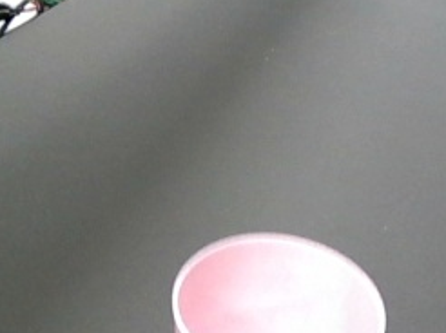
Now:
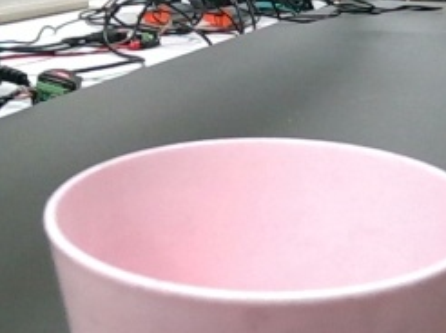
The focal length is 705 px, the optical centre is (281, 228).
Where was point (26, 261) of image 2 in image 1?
[77, 216]
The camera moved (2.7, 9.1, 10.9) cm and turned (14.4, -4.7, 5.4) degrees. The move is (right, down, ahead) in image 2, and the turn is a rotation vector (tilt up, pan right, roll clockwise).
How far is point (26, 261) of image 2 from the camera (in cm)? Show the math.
In image 1: (77, 216)
Lens distortion: small
Corrected for the turn = (77, 216) rotated by (-14.4, 4.7, -5.4) degrees = (142, 412)
Disparity in y = 412 − 261 = 151 px
Pixels from centre = 412 − 228 = 184 px
Depth = (focal length × move down − pixels from centre × move ahead) / disparity = (705 × 9.1 − 184 × 10.9) / 151 = (6415.5 − 2005.6) / 151 = 4409.9 / 151 = 29.2 cm
